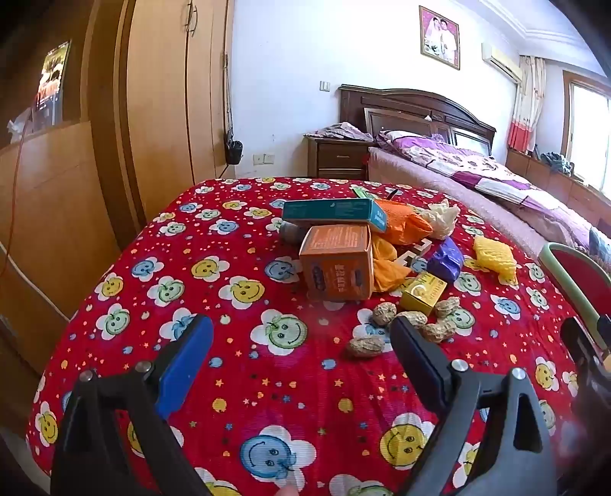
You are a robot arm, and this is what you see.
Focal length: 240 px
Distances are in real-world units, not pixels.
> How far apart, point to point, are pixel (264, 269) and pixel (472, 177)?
about 127.3 cm
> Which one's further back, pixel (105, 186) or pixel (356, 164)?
pixel (356, 164)
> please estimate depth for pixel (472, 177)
about 96.4 cm
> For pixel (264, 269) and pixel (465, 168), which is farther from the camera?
pixel (465, 168)
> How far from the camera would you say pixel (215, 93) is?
about 100.3 cm
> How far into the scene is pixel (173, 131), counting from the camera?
about 53.9 cm
